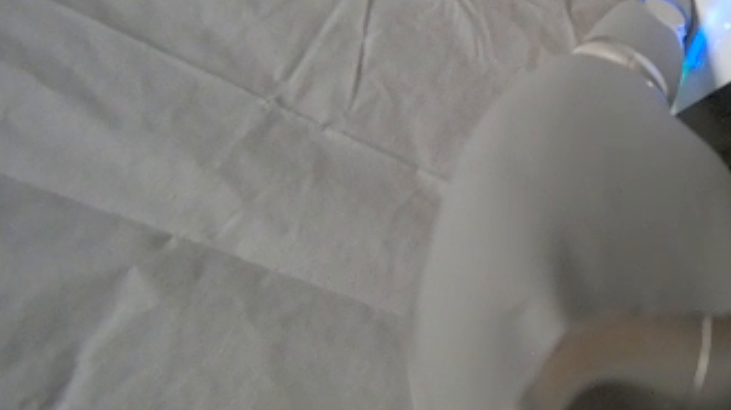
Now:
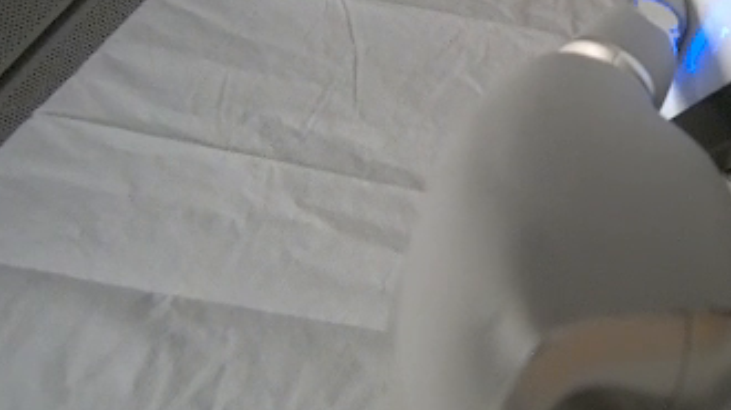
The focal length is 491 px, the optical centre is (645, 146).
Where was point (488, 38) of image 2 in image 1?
out of view
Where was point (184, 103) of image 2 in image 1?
out of view
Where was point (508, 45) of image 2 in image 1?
out of view
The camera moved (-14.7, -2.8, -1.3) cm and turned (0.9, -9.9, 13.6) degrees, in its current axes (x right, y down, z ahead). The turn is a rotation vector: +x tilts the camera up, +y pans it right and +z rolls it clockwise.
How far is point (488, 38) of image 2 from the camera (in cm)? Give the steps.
In image 1: out of view, so can't triangulate
Estimated depth ≈ 55.7 cm
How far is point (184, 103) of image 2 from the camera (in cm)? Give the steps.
In image 1: out of view, so can't triangulate
Estimated depth ≈ 47.8 cm
